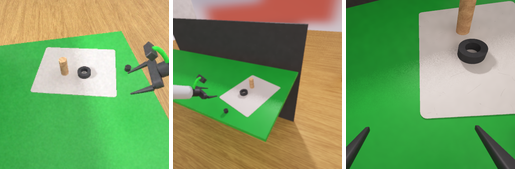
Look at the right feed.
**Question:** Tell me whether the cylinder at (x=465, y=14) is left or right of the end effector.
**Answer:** Right, as far as I can tell.

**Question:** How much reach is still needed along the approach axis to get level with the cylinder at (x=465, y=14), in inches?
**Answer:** Around 8.4 in to go.

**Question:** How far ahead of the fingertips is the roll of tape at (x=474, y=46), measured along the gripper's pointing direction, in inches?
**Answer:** Estimated 7.4 in.

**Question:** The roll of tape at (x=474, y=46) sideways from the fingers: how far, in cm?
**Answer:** Approximately 12.0 cm right.

